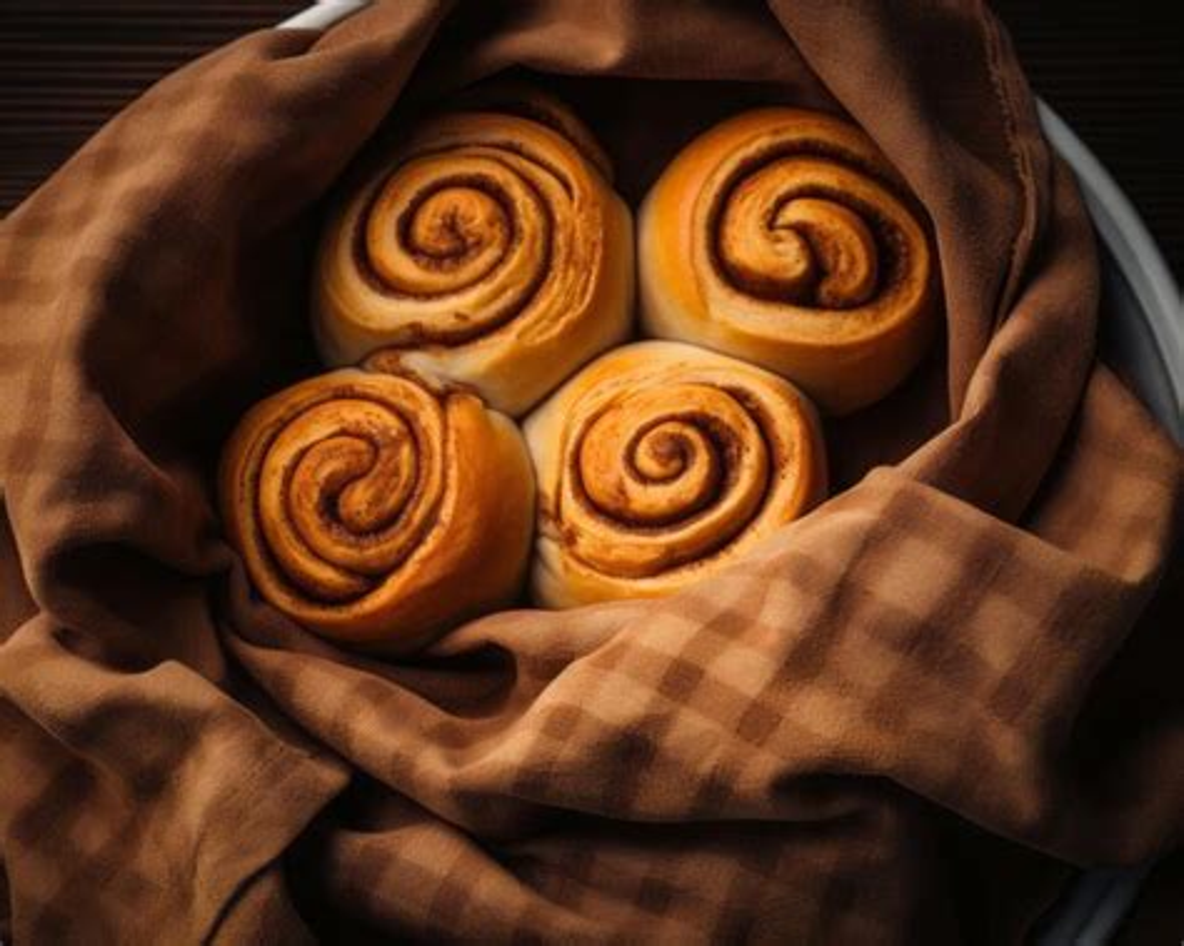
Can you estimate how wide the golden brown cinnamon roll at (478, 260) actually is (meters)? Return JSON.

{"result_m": 0.081}

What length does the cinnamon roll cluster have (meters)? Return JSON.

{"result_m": 0.188}

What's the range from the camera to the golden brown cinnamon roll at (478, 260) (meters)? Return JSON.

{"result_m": 0.570}

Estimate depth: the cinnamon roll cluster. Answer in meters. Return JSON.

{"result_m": 0.567}

